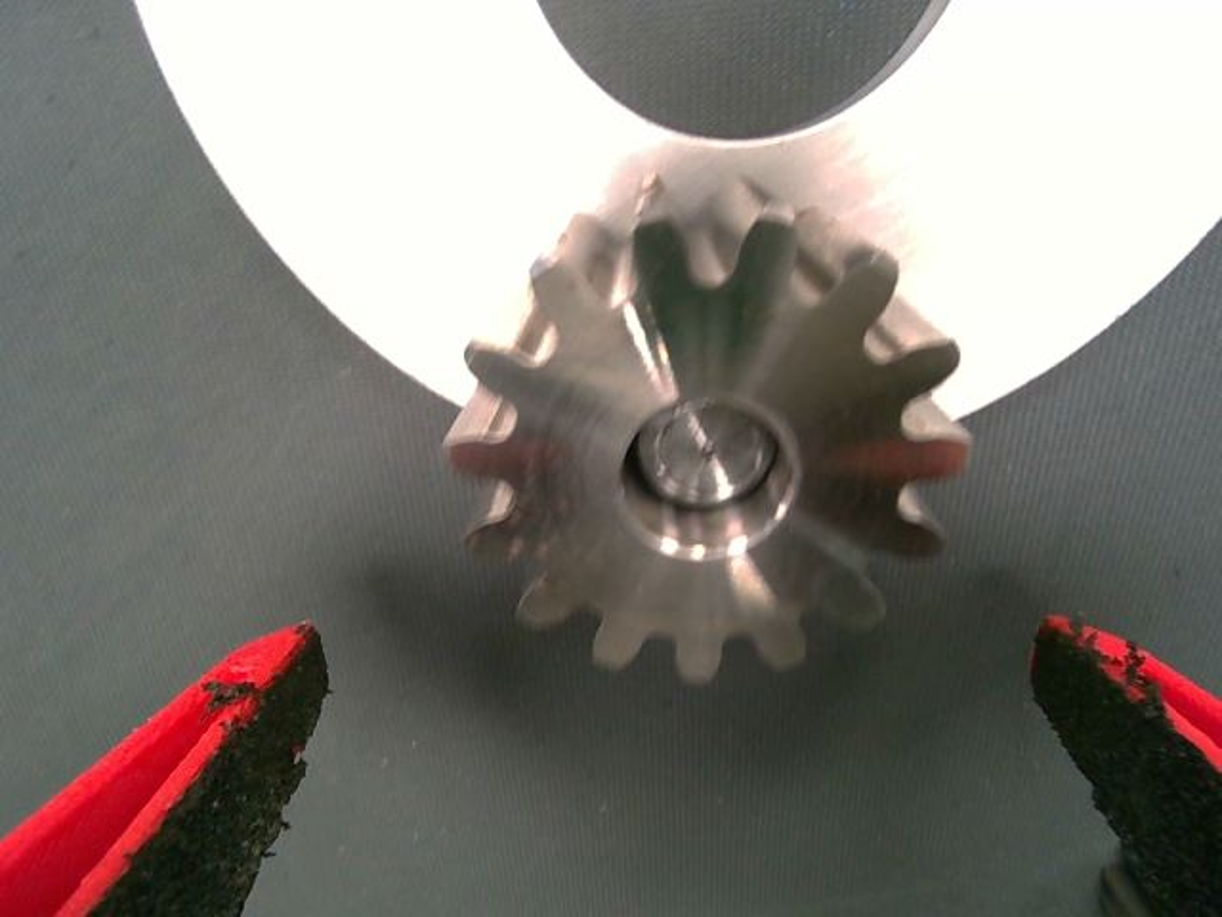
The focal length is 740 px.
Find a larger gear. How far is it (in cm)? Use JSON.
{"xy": [701, 428], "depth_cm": 7.5}
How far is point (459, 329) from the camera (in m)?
0.096
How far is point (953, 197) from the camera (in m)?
0.089
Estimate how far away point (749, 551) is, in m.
0.076
